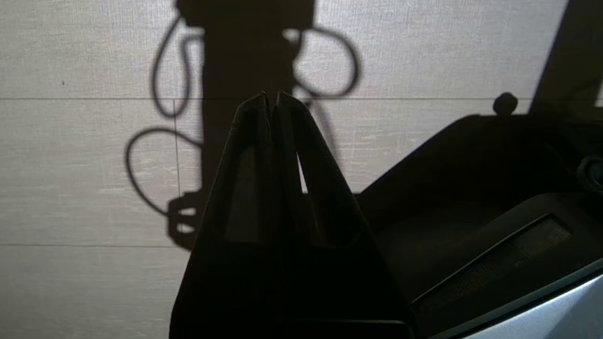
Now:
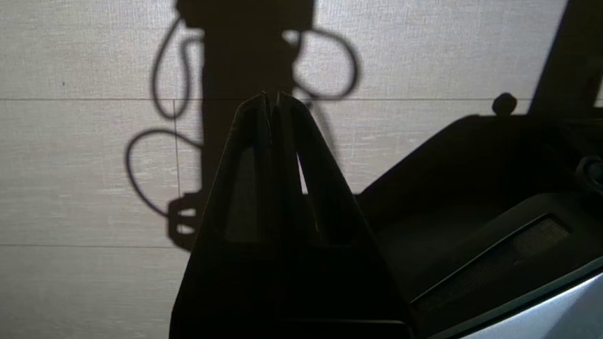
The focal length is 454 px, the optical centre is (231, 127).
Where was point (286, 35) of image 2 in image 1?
[286, 33]
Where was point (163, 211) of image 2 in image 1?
[163, 210]
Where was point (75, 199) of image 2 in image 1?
[75, 198]
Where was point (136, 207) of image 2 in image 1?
[136, 207]
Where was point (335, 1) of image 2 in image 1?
[336, 0]
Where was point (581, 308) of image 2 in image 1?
[582, 309]
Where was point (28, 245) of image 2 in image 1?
[28, 244]
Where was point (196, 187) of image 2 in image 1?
[197, 186]
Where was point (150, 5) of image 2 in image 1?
[150, 5]
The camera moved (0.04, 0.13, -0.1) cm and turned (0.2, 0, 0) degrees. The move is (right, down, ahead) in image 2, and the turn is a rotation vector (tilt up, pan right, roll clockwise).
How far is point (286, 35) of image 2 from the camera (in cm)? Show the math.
In image 1: (286, 33)
Lens distortion: small
Without the rotation = (286, 33) rotated by (-0.2, 0, 0) degrees = (286, 35)
Parallax in x = 286 - 286 = 0 px, too small to triangulate
Estimated depth ≈ 46.2 cm
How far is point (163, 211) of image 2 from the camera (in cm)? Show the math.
In image 1: (163, 210)
Lens distortion: small
Without the rotation = (163, 210) rotated by (-0.2, 0, 0) degrees = (163, 212)
Parallax in y = 212 - 211 = 1 px, too small to triangulate
Estimated depth ≈ 54.2 cm
